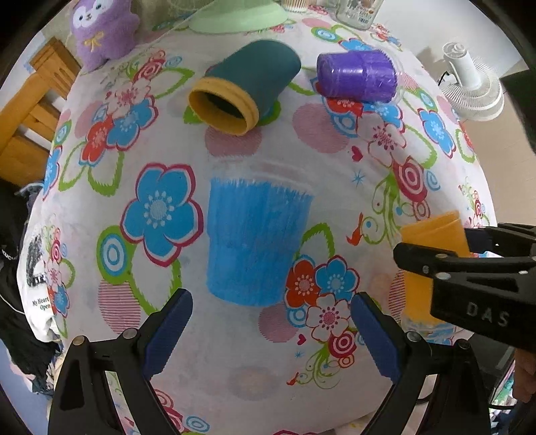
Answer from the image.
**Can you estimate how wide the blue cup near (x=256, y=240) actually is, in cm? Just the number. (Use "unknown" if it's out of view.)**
5.7

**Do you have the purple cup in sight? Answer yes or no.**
yes

